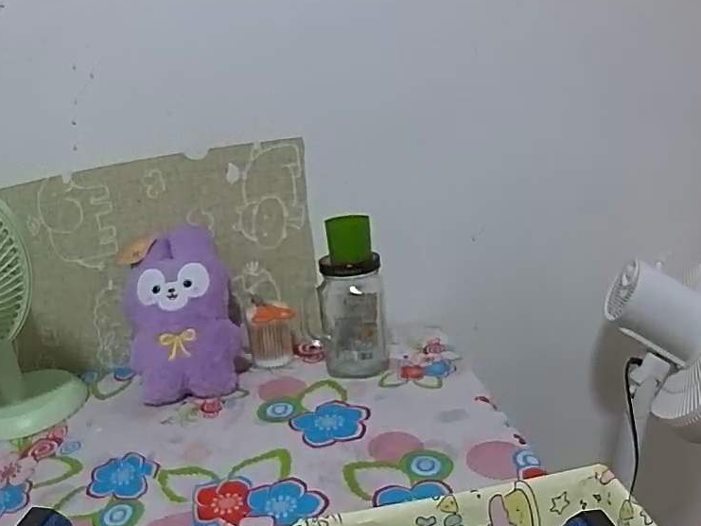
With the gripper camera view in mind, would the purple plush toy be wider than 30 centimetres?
no

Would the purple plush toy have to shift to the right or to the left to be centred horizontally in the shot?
right

